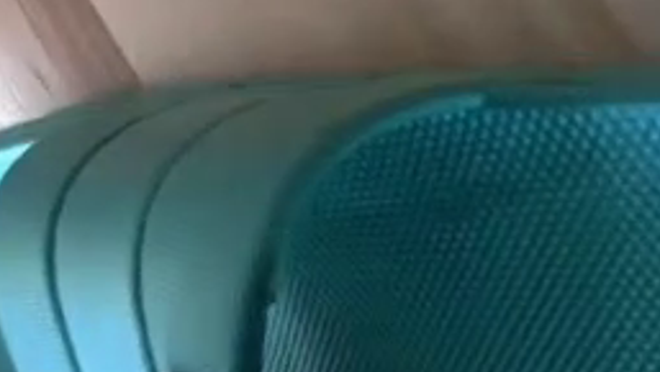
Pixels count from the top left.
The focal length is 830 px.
The estimated distance from pixel (86,124) to the textured footbed at (609,196) is 9.2 cm.
From where the picture was taken, pixel (494,152) is about 12.3 cm away.
Relative to the camera, the textured footbed at (609,196) sits at a depth of 12.2 cm.
